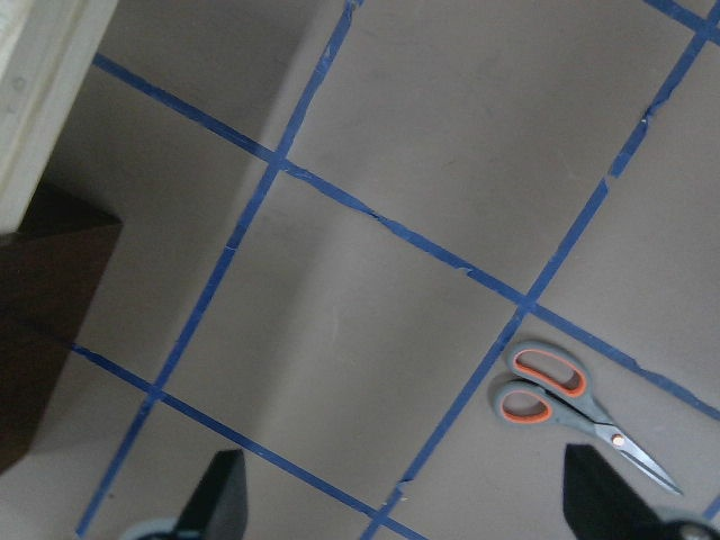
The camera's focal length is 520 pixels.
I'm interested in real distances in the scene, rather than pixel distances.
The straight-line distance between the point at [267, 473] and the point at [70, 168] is 32.1 cm.
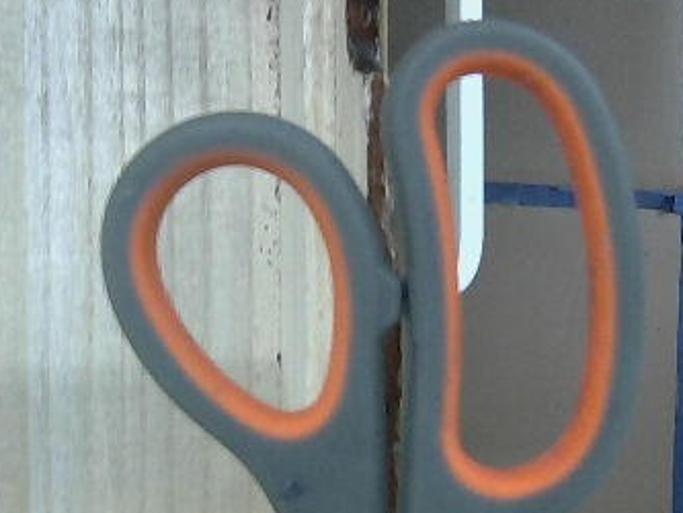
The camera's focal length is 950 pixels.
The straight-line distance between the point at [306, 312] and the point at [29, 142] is 9.7 cm.
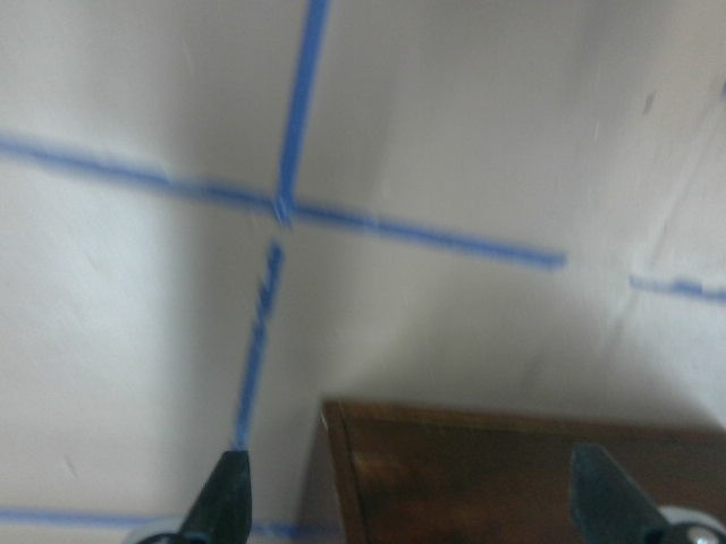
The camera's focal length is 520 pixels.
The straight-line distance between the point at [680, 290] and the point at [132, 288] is 35.9 cm.
